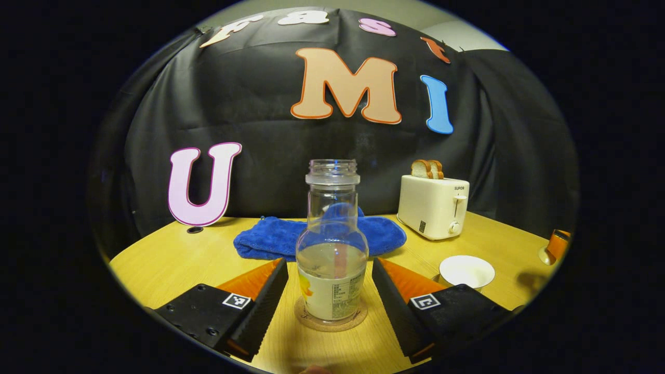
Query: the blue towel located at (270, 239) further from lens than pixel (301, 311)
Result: Yep
